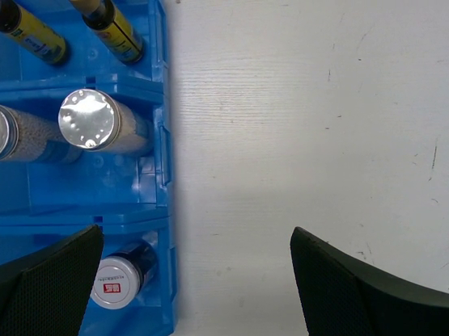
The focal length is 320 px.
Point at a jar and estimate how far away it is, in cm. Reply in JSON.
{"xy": [96, 123], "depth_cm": 29.8}
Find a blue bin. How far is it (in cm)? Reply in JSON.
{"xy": [123, 331], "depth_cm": 39.1}
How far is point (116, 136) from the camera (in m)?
0.31
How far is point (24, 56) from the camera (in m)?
0.45
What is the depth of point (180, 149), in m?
0.45
